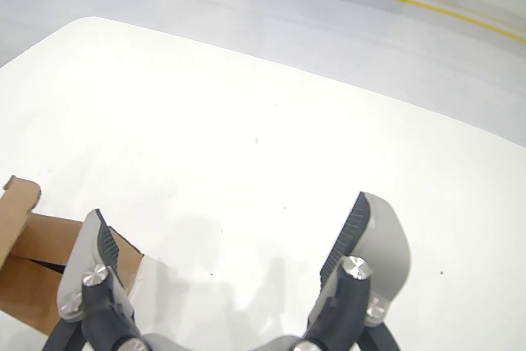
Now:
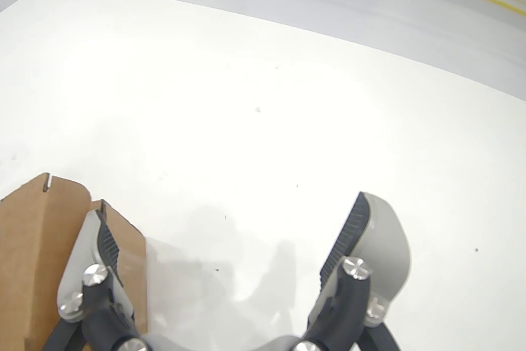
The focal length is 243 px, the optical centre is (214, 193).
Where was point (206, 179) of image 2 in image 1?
[210, 200]
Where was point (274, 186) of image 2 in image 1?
[269, 210]
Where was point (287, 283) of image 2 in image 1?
[275, 295]
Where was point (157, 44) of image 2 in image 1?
[175, 79]
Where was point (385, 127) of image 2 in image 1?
[374, 161]
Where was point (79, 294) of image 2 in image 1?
on the gripper
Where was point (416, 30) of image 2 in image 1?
[427, 61]
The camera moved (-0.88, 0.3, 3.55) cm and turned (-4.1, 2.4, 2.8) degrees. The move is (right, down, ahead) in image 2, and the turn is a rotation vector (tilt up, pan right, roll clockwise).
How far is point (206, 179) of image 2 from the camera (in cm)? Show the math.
Same point in image 1: (210, 200)
Lens distortion: small
Without the rotation = (210, 200) rotated by (4.1, -2.4, -2.8) degrees = (200, 183)
Shift in x = 200 - 206 = -6 px, too small to triangulate
Depth by eye ≈ 24.2 cm
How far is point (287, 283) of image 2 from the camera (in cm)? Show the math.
Same point in image 1: (275, 295)
Lens distortion: small
Without the rotation = (275, 295) rotated by (4.1, -2.4, -2.8) degrees = (267, 272)
Shift in x = 267 - 287 = -20 px
Pixels from centre = 267 - 214 = 53 px
Depth = (focal length · move right - pixels from centre · move ahead) / shift = (243 · (-0.88) - 53 · 3.55) / (-20) = (-213.84 - 188.15) / (-20) = -401.99 / (-20) = 20.1 cm
